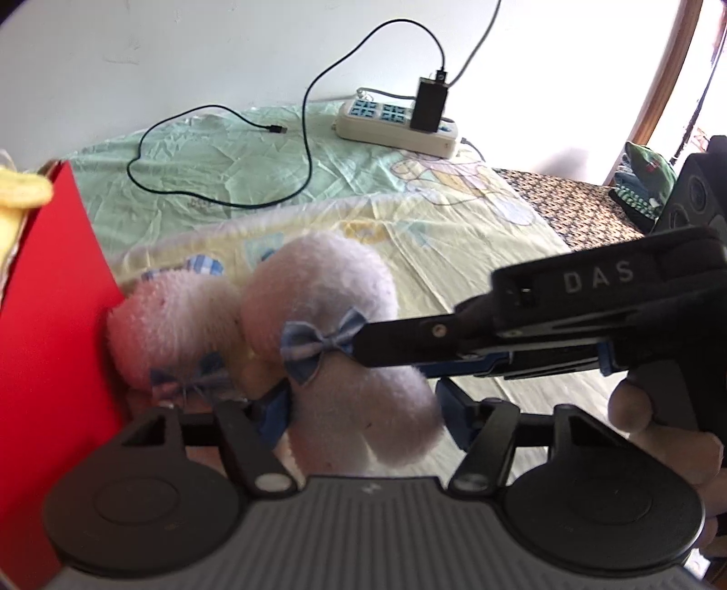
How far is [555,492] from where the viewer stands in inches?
2.10

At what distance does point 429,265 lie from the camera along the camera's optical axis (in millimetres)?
268

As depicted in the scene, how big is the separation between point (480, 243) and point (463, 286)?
0.206 ft

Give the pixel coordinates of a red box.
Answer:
[50, 326]

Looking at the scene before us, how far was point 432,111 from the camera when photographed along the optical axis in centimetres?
35.4

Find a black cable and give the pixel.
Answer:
[278,129]

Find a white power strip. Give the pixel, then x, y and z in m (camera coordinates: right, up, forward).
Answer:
(395,127), at (0.025, 0.214, 0.379)

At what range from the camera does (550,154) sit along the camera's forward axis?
0.770 meters

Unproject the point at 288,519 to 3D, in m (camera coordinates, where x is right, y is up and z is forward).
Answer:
(-0.016, -0.039, 0.050)

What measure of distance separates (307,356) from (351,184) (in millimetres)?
253

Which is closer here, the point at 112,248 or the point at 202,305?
the point at 202,305

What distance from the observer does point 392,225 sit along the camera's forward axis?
11.48 inches

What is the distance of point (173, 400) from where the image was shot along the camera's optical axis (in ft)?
0.412

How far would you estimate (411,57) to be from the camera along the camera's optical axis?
467 millimetres

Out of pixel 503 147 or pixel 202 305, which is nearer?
pixel 202 305

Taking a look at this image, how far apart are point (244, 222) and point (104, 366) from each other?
172 mm

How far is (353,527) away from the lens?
49 mm

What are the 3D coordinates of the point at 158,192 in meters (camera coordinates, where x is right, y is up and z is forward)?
(-0.212, 0.107, 0.270)

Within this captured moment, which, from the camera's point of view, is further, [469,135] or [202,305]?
[469,135]

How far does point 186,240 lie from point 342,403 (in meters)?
0.209
